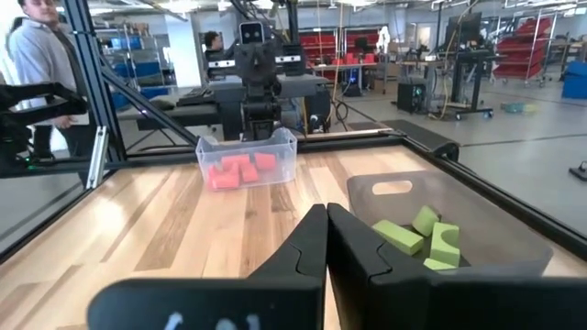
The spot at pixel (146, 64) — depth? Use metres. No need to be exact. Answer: Estimated at 4.65 metres.
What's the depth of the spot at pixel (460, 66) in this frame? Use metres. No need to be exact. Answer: It's 4.43 metres away.
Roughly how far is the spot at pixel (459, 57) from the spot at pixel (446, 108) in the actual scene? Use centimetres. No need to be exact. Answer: 77 centimetres or so.
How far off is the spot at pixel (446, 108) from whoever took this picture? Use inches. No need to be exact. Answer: Close to 184 inches.
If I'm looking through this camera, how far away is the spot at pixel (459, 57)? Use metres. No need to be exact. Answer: I'd say 4.33 metres.
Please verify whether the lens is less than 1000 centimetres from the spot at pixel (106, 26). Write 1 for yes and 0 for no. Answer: 1
